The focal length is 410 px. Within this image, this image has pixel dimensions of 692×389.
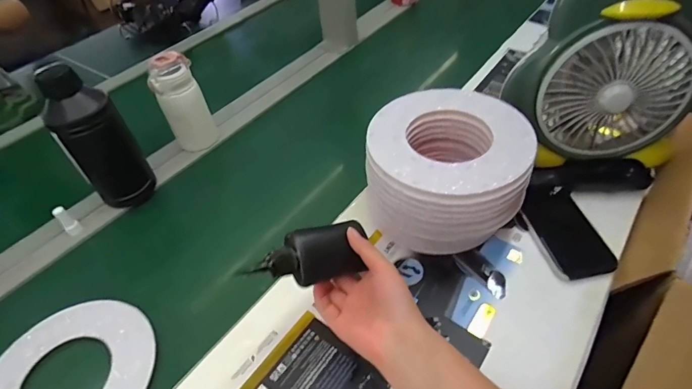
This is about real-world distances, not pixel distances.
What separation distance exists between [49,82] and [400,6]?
882 mm

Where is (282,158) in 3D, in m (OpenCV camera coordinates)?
(-0.116, -0.065, 0.744)

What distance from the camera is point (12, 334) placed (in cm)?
57.6

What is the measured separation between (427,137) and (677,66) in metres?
0.369

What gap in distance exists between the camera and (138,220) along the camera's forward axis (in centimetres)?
66.8

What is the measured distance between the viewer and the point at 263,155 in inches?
29.06

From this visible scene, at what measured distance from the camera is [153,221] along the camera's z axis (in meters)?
0.682

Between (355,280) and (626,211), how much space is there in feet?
1.264

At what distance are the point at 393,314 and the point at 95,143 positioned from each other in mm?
485

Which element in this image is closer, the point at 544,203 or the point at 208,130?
the point at 544,203

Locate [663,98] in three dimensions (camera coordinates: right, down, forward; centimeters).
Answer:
(44.2, -13.4, 56.5)

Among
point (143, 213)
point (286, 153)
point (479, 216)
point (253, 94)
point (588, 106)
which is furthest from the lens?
point (253, 94)

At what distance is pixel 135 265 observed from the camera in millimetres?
664

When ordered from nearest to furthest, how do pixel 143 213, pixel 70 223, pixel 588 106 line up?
pixel 588 106
pixel 70 223
pixel 143 213

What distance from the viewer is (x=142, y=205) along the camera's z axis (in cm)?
67.1

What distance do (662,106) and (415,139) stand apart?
341 millimetres

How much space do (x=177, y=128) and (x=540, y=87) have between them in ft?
1.912

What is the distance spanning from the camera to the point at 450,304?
48.4 cm

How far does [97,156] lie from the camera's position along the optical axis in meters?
0.586

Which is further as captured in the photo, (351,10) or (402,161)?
(351,10)

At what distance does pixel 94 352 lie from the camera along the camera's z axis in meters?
0.478

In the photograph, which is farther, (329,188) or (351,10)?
(351,10)

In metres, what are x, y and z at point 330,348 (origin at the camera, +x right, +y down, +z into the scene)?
(-0.018, 0.174, 0.458)
